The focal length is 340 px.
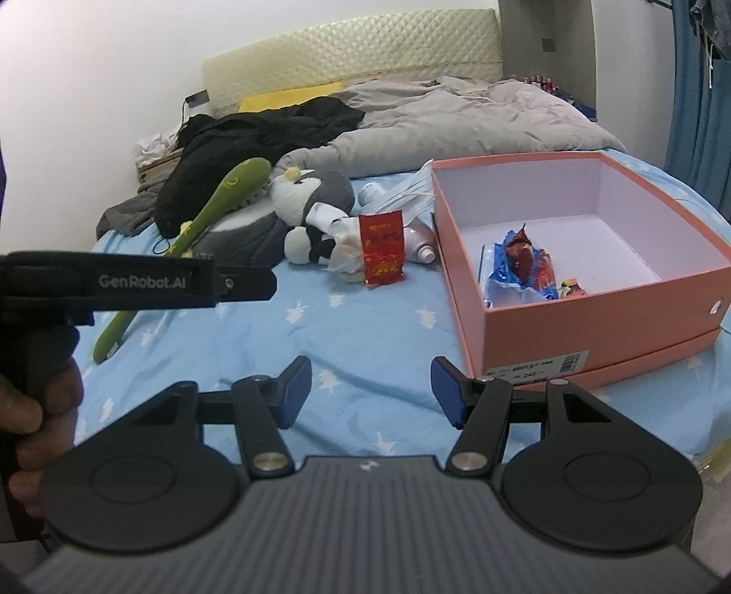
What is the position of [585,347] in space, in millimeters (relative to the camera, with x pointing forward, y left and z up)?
(226, -168, -51)

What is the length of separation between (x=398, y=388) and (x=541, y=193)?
1.287 ft

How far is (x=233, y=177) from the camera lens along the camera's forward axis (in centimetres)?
49.9

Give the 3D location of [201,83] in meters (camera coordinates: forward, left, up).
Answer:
(1.710, 1.094, 1.279)

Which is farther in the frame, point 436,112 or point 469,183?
point 436,112

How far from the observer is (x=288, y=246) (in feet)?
1.641

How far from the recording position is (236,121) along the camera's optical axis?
2.430 feet

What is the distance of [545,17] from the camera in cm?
140.8

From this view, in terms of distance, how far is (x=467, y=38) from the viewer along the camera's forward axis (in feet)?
5.065

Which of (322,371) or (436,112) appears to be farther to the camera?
(436,112)

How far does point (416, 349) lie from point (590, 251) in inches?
12.07

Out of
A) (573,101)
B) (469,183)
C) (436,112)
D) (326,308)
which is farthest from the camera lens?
(573,101)

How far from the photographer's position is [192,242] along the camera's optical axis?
1.586 feet

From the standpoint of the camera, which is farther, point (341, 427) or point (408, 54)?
point (408, 54)

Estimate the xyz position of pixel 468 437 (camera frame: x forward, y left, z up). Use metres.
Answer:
(0.065, -0.021, -0.033)

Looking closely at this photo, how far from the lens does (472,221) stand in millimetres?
523

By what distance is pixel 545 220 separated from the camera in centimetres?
50.6

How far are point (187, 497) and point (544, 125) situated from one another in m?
1.054

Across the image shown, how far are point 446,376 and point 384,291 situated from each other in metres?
0.331

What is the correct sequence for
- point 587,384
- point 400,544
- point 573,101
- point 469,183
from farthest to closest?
point 573,101 > point 469,183 > point 587,384 > point 400,544

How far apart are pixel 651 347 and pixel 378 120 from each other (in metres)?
0.930

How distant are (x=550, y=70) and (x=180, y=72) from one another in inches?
93.76

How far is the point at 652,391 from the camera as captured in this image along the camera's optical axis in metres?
0.234
